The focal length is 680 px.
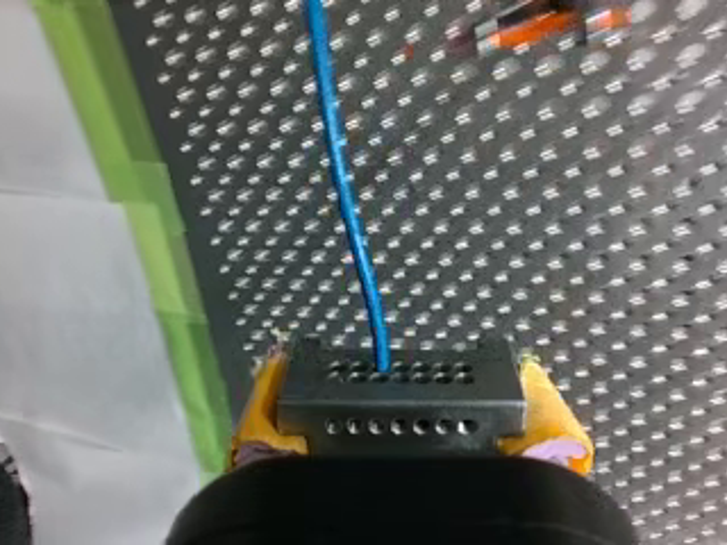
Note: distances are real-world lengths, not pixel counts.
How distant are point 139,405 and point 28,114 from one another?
0.23 meters

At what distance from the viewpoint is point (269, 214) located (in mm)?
410

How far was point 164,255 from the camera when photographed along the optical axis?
456 mm

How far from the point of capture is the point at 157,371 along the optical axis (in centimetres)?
51.7

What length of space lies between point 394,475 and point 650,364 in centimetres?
32.4

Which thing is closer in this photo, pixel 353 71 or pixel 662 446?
pixel 353 71

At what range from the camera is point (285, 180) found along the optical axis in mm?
395

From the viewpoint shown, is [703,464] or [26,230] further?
[26,230]

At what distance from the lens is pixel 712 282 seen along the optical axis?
1.091ft

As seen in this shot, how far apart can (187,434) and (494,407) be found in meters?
0.47

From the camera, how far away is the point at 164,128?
1.334 feet

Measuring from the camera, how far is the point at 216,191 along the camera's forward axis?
1.378 ft

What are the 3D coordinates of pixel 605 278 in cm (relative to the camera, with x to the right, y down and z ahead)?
(12.6, 0.3, 35.2)

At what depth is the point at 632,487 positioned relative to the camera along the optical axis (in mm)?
409

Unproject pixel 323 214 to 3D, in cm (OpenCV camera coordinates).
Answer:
(-2.3, -3.3, 39.6)

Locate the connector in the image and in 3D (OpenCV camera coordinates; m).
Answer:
(400, 421), at (0.006, 0.024, 0.108)

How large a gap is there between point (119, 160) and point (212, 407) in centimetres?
19.3

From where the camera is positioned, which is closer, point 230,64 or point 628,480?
point 230,64
